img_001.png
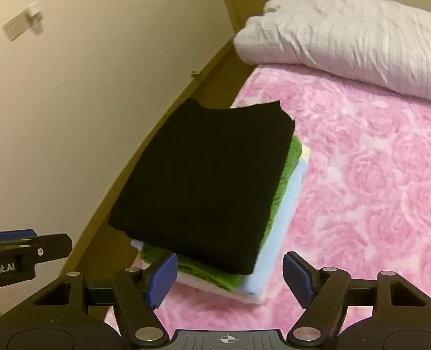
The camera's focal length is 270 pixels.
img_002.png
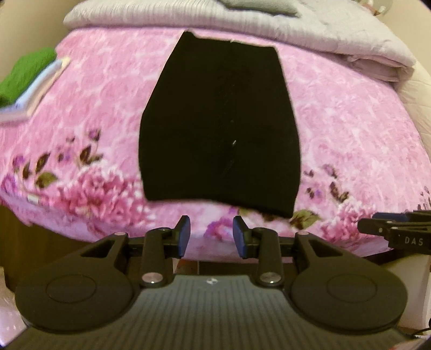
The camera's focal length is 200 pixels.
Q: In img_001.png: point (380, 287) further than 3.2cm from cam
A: Yes
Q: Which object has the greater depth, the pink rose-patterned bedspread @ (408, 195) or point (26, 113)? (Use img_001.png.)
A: Point (26, 113) is further away.
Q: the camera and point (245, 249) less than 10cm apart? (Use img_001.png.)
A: No
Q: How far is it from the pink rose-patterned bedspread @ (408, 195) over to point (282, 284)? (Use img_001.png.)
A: Around 30.1cm.
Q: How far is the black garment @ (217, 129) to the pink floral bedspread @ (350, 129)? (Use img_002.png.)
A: Roughly 48.0cm in a straight line.
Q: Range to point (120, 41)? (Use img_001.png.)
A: Close to 119.7cm.
